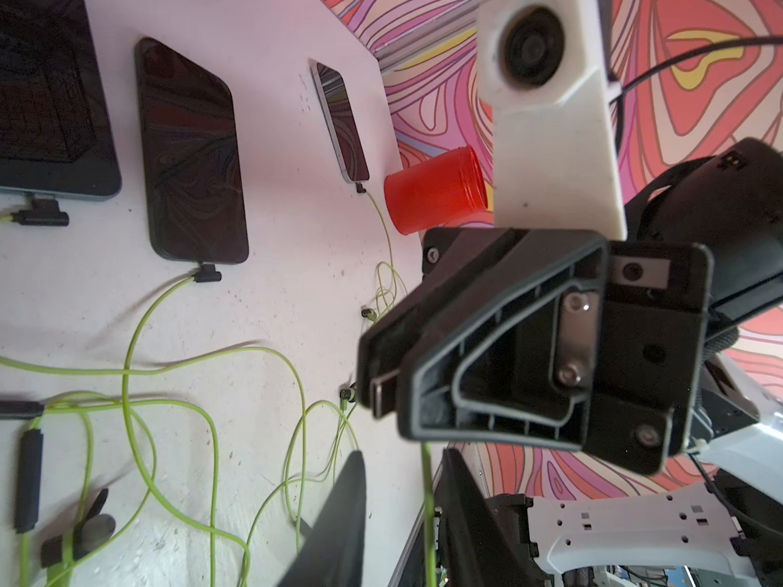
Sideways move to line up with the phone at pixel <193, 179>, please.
6.0 in to the left.
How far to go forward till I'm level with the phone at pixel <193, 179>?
7.4 in.
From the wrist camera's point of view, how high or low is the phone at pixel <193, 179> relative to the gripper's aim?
1.4 in up.
